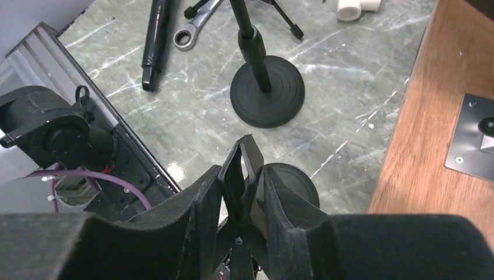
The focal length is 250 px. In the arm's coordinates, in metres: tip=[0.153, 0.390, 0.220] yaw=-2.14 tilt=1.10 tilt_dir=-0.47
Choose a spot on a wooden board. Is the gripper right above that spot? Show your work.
Wooden board: pixel (419, 188)
Going straight down, the gripper lands at: (241, 170)
Gap right in the picture ≈ 0.174 m
Gap up in the picture ≈ -0.005 m
Picture right, in the arm's axes = (cos(yaw), sin(yaw)) = (cos(-2.14), sin(-2.14)) = (-0.539, -0.842)
Picture up, in the arm's axes = (-sin(yaw), cos(yaw)) = (0.842, -0.539)
Move = gap right × picture right + gap up × picture up = 0.174 × (-0.539, -0.842) + (-0.005) × (0.842, -0.539) = (-0.098, -0.144) m
New position = tip + move = (0.153, 0.390) + (-0.098, -0.144) = (0.055, 0.246) m
Distance to move = √((-0.098)² + (-0.144)²) = 0.174 m
Lined up (within 0.02 m)? 0.174 ≥ 0.02, so no
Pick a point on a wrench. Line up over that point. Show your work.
Wrench: pixel (186, 35)
Going straight down, the gripper lands at: (241, 170)
Gap right in the picture ≈ -0.147 m
Gap up in the picture ≈ 0.248 m
Picture right, in the arm's axes = (cos(yaw), sin(yaw)) = (cos(-2.14), sin(-2.14)) = (-0.539, -0.842)
Picture up, in the arm's axes = (-sin(yaw), cos(yaw)) = (0.842, -0.539)
Move = gap right × picture right + gap up × picture up = -0.147 × (-0.539, -0.842) + 0.248 × (0.842, -0.539) = (0.288, -0.010) m
New position = tip + move = (0.153, 0.390) + (0.288, -0.010) = (0.441, 0.380) m
Distance to move = √(0.288² + (-0.010)²) = 0.288 m
Lined up before moving (within 0.02 m)? 0.288 ≥ 0.02, so no
